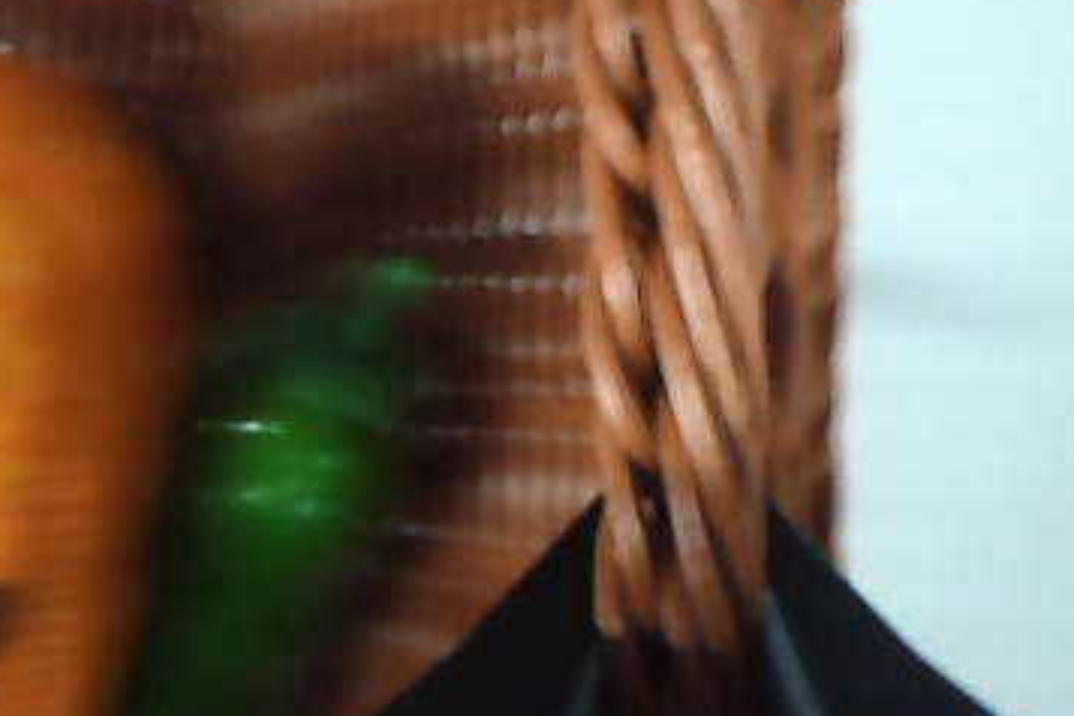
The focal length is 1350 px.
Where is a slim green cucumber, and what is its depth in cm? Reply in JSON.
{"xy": [269, 512], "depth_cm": 19.6}
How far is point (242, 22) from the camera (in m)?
0.24
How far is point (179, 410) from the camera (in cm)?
19.7
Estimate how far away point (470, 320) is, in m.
0.21
